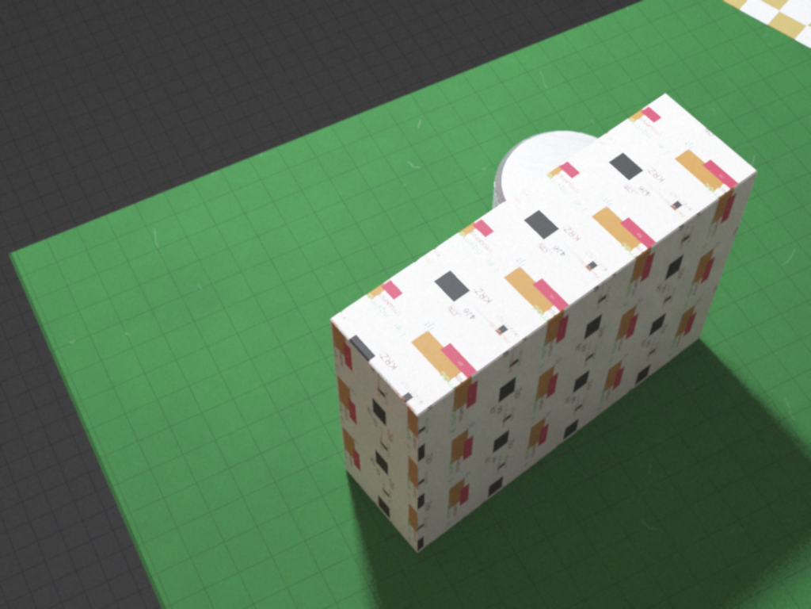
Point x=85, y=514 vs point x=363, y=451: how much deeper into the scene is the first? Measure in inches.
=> Around 38.5 inches, I think.
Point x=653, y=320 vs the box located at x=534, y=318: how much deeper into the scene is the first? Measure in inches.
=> Around 3.9 inches, I think.
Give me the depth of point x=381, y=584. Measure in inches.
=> Close to 27.9 inches.
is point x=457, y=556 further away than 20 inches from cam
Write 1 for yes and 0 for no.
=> 1
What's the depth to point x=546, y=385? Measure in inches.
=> Point x=546, y=385 sits about 26.2 inches away.
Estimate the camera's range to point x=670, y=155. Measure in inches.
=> Depth: 25.8 inches.
